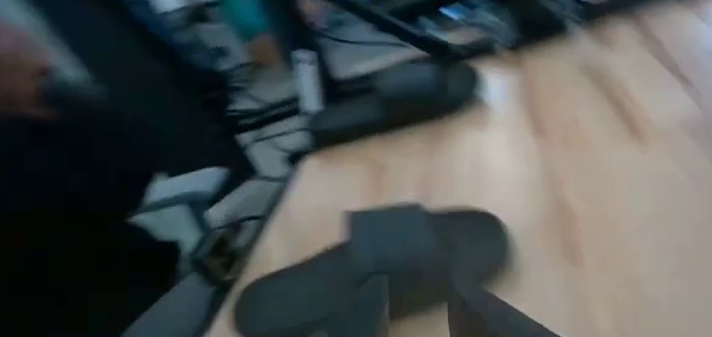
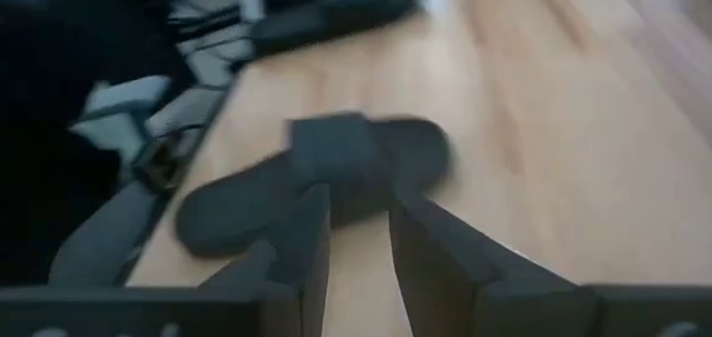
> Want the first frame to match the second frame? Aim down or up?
down
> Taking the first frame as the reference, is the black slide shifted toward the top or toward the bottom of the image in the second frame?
toward the top
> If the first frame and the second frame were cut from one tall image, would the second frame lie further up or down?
down
